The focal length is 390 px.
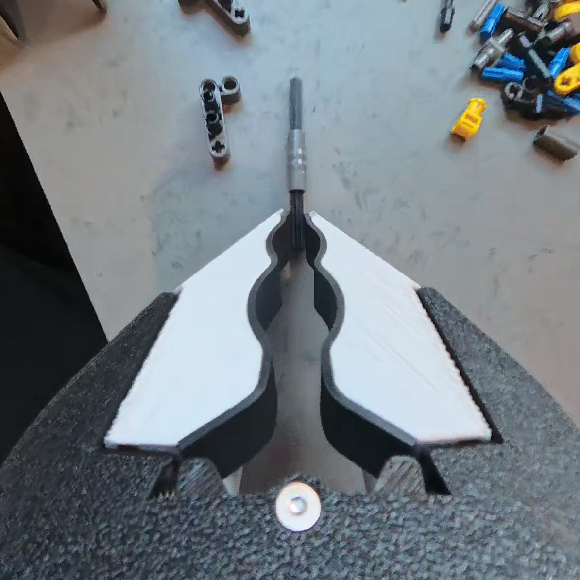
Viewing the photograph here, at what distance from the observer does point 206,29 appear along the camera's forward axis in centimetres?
15.2

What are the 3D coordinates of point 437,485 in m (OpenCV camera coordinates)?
(0.023, 0.029, 0.062)

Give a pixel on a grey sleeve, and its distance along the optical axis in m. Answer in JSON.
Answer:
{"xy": [295, 138], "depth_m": 0.147}

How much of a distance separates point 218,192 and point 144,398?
0.098m

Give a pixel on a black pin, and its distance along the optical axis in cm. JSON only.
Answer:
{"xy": [447, 2], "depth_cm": 15.1}

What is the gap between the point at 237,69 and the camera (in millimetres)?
153

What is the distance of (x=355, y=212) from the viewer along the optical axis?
154mm

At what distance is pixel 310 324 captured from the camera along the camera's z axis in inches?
6.00

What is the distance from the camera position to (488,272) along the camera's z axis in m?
0.155

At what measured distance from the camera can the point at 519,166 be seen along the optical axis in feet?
0.509

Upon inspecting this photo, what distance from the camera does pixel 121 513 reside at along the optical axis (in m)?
0.055

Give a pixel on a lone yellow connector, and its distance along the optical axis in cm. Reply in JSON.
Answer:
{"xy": [469, 119], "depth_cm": 15.0}

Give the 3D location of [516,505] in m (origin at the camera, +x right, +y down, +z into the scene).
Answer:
(0.032, 0.030, 0.058)

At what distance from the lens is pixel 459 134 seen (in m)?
0.151
